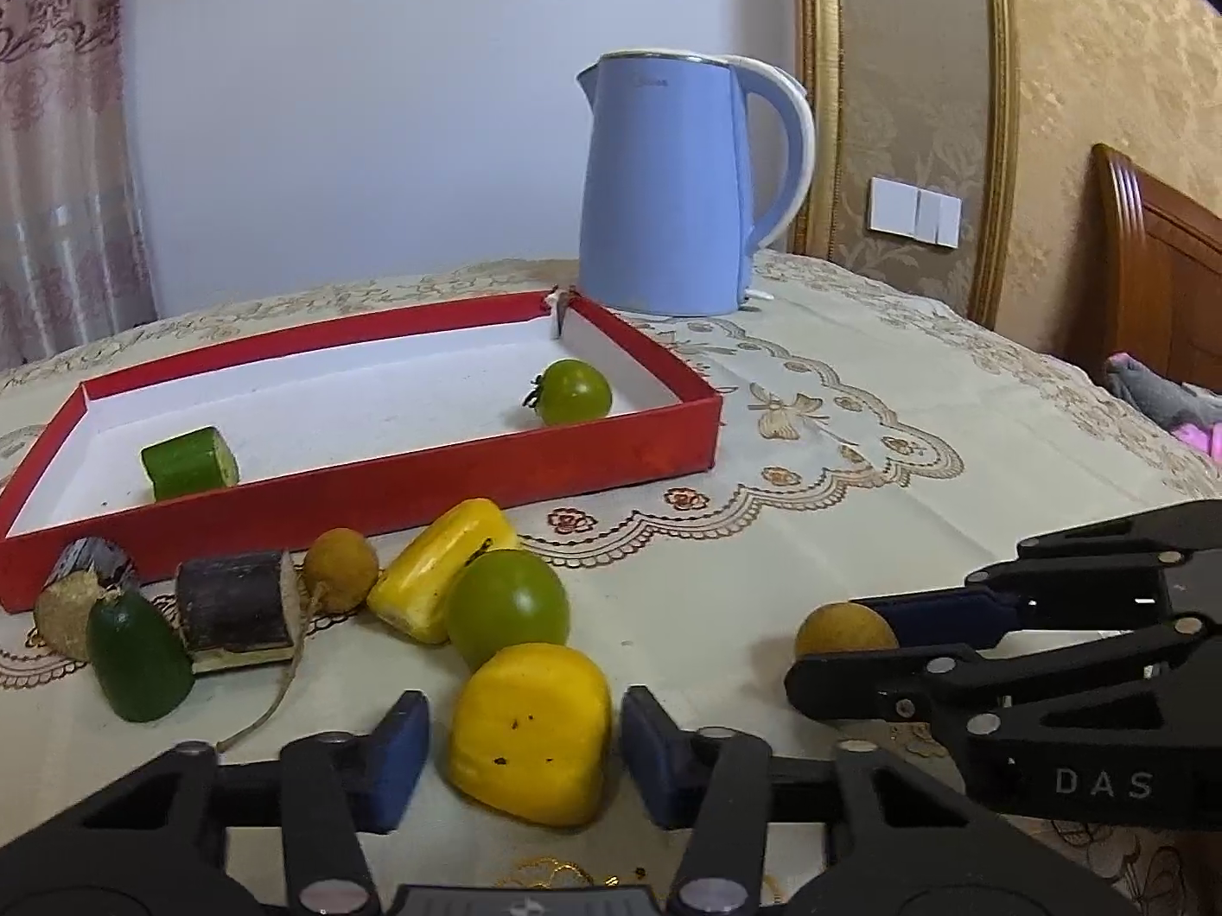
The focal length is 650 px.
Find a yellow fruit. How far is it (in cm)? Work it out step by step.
Pixel: (532, 715)
Opposite edges: (453, 720), (608, 743)
Apparent size = sqrt((608 - 453)^2 + (743 - 720)^2) = 157 px
Real size ≈ 3.8 cm
Depth = focal length * real size / apparent size = 650 * 3.8 / 157 = 15.7 cm
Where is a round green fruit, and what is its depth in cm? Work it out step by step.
Pixel: (509, 598)
Opposite edges: (447, 620), (562, 587)
Apparent size = sqrt((562 - 447)^2 + (620 - 587)^2) = 120 px
Real size ≈ 3.3 cm
Depth = focal length * real size / apparent size = 650 * 3.3 / 120 = 17.9 cm
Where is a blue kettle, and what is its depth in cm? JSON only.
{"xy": [671, 232], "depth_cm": 47.0}
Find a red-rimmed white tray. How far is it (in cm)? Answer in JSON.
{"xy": [369, 423], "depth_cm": 32.2}
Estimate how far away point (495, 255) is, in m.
1.099
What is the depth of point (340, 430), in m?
0.315
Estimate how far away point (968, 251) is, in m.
0.825
